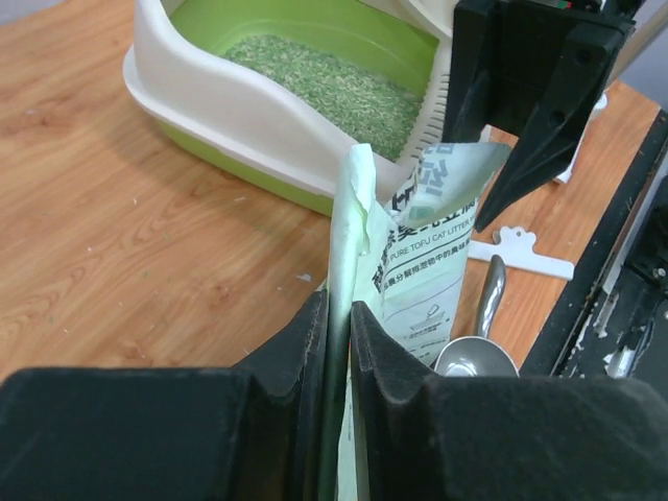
If the left side of the image is trimmed away right up to the gripper, is the long white clip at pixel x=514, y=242 removed?
Options: yes | no
Answer: no
If the wrist turned the camera away from the long white clip, would it be turning right or left?
Options: right | left
Answer: left
